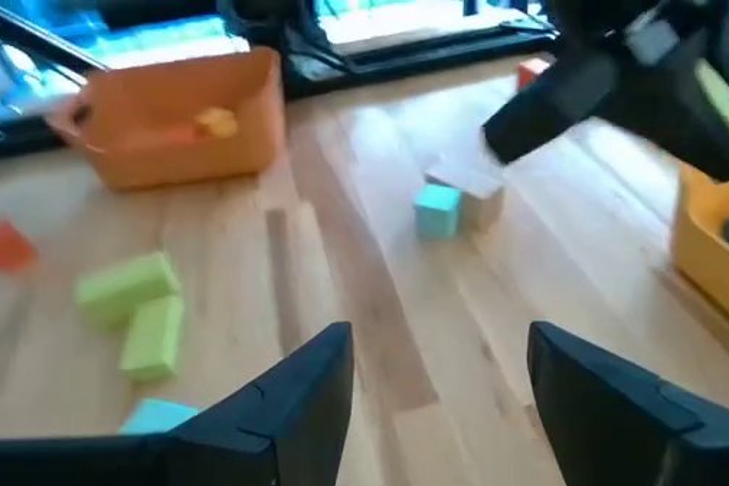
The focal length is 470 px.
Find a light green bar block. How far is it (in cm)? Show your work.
Pixel: (154, 332)
Edges: (129, 334), (179, 341)
Size in pixels = sqrt((179 - 129)^2 + (341 - 334)^2) = 50 px
Physical size: about 3.3 cm
Distance from the camera = focal length * physical size / size in pixels = 470 * 3.3 / 50 = 31.0 cm
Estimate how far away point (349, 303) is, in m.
0.34
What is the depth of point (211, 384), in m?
0.30
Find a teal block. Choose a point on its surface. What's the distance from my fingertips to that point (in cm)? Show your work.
Where the fingertips would meet: pixel (447, 341), depth: about 10.9 cm
Teal block: pixel (437, 202), depth: about 36.5 cm
Ahead = object depth - fingertip depth = 36.5 - 10.9 = 25.6 cm
Right of the fingertips: about 1.7 cm
Down from the fingertips: about -6.4 cm
Distance = sqrt(ahead^2 + right^2 + down^2) = sqrt(25.6^2 + 1.7^2 + (-6.4)^2) = 26.4 cm
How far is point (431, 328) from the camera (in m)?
0.32
